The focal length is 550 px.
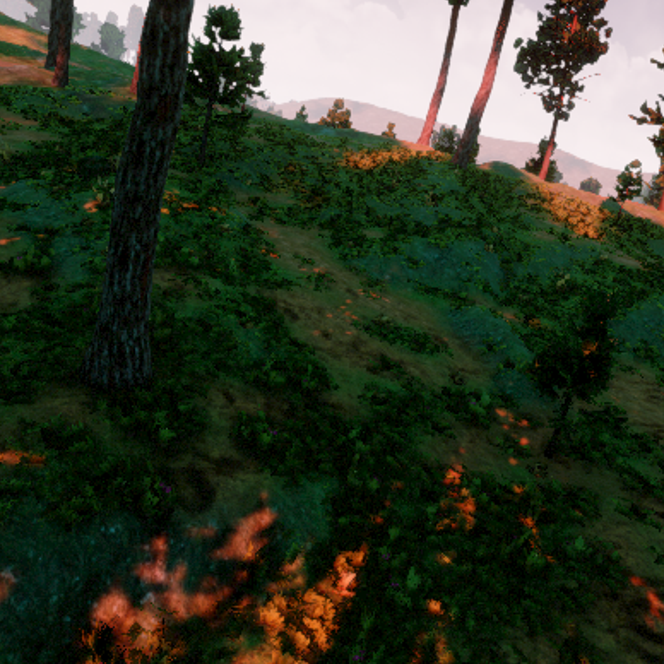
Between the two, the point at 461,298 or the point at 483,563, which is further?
the point at 461,298

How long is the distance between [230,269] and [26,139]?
1523 centimetres

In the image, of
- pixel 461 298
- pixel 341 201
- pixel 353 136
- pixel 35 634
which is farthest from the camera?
pixel 353 136

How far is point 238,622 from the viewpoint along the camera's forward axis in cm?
654

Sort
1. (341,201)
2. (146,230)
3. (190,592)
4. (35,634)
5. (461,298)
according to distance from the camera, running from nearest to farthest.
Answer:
(35,634), (190,592), (146,230), (461,298), (341,201)

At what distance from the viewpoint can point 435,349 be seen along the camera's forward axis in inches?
557

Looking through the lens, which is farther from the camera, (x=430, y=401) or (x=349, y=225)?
(x=349, y=225)

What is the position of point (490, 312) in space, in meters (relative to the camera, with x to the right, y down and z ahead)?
(4.78, -0.61, 15.86)

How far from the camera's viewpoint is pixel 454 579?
24.6ft

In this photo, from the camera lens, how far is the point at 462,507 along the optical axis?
9058mm

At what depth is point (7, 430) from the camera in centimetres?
725

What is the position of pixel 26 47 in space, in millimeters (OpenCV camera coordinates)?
(-25306, -24134, 48063)

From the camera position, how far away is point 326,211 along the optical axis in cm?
2314

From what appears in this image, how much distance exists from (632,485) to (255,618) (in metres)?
7.65

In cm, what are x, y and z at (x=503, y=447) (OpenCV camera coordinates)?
(358, 235, 1109)

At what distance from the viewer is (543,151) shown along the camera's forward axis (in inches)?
2143

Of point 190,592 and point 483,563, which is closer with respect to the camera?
point 190,592

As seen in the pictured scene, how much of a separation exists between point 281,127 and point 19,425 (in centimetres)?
3290

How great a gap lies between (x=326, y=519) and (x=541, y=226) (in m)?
21.8

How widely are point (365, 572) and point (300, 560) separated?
0.85 m

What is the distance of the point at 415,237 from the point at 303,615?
51.5 feet

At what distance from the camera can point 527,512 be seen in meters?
8.98

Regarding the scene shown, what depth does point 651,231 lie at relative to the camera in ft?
99.1
